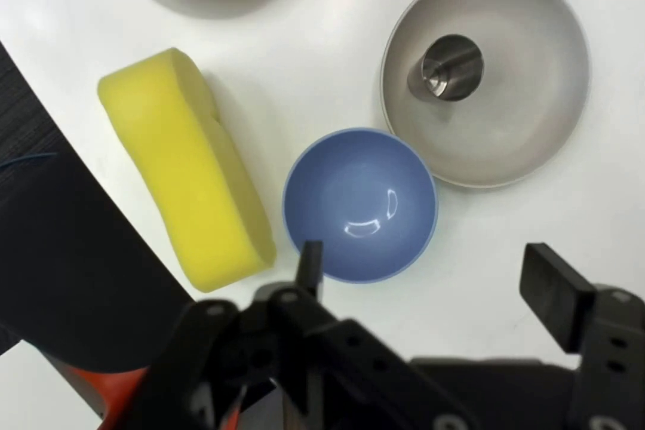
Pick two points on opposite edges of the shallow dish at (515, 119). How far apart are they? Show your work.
Physical size ~ 22.2 cm
Edge pixels: (381, 94), (587, 94)
Size in pixels = 587 - 381 = 206 px
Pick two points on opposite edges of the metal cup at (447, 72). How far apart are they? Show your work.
Physical size ~ 6.1 cm
Edge pixels: (424, 52), (472, 93)
Size in pixels = sqrt((472 - 424)**2 + (93 - 52)**2) = 63 px
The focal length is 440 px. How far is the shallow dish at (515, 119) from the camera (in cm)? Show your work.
Distance from the camera = focal length * physical size / size in pixels = 440 * 22.2 / 206 = 47.4 cm
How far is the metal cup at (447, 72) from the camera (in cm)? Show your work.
Distance from the camera = focal length * physical size / size in pixels = 440 * 6.1 / 63 = 42.6 cm
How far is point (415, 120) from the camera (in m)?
0.494
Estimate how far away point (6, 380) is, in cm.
86.8
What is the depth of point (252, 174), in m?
0.504
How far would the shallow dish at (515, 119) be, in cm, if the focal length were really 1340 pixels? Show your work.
Distance from the camera = focal length * physical size / size in pixels = 1340 * 22.2 / 206 = 144.4 cm
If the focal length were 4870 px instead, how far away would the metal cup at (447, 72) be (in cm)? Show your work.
Distance from the camera = focal length * physical size / size in pixels = 4870 * 6.1 / 63 = 471.5 cm
